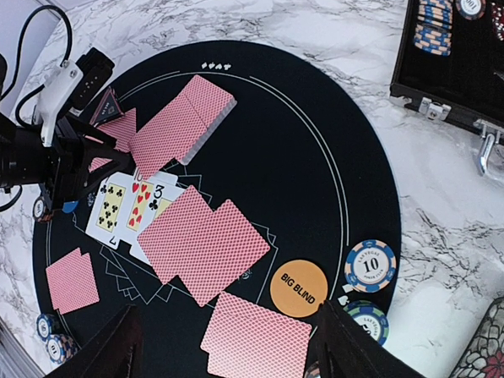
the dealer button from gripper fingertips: 14.9 centimeters
